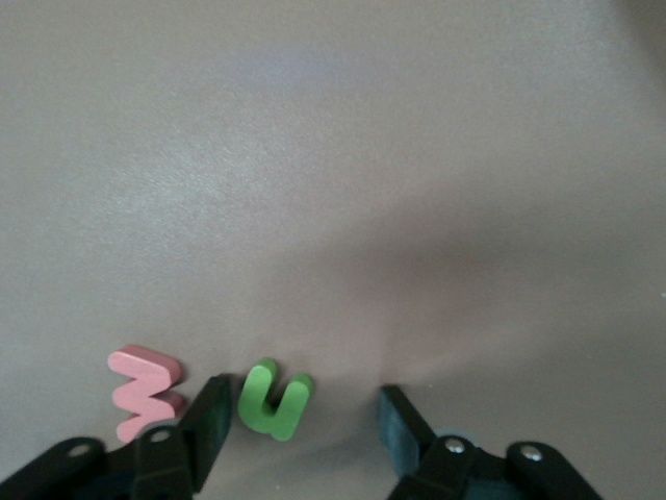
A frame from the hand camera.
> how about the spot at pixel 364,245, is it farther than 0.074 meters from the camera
yes
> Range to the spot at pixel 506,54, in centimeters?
13.4 centimeters
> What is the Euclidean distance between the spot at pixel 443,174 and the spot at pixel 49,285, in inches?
6.2 inches
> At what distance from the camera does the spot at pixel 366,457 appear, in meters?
0.152 meters
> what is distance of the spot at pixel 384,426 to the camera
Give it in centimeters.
14.3 centimeters
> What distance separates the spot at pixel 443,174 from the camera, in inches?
5.5 inches
